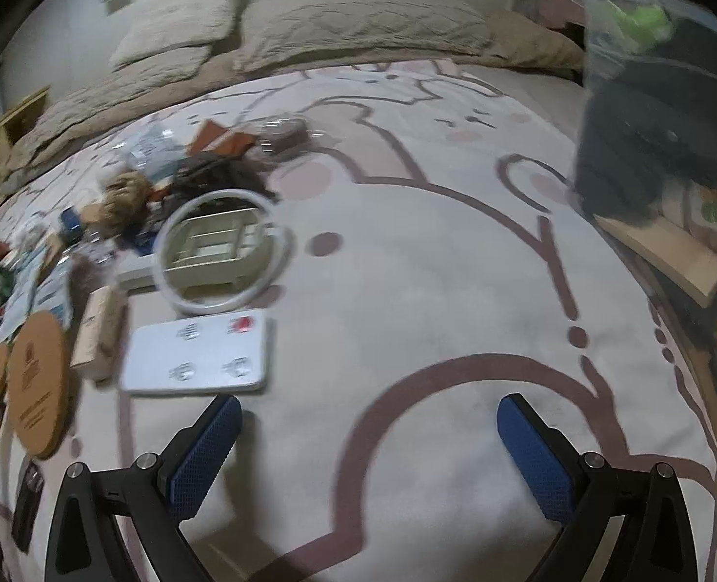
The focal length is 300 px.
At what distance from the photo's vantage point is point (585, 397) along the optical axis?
0.10 meters

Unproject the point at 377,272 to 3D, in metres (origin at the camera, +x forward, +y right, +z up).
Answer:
(0.154, 0.010, 0.009)

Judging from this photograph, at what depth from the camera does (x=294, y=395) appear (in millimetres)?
114

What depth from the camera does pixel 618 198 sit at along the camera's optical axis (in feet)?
0.53

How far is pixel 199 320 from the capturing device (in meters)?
0.14

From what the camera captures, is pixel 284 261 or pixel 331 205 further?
pixel 331 205

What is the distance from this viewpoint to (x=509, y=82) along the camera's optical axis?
0.45 m

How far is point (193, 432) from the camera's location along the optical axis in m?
0.08

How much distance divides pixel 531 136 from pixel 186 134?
455mm

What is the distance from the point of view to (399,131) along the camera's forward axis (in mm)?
275

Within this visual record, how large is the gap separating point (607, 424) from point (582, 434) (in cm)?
1.7

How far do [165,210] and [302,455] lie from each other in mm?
170

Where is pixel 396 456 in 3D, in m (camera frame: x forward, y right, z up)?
(0.097, 0.013, -0.060)

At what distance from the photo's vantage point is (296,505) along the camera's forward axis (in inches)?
3.38

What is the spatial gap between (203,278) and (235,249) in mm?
24

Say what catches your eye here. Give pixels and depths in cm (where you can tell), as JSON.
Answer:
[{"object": "cork coaster", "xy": [40, 383]}, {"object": "white power strip", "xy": [197, 354], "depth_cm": 12.6}]

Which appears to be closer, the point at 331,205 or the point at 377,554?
the point at 377,554

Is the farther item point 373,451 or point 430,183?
point 430,183
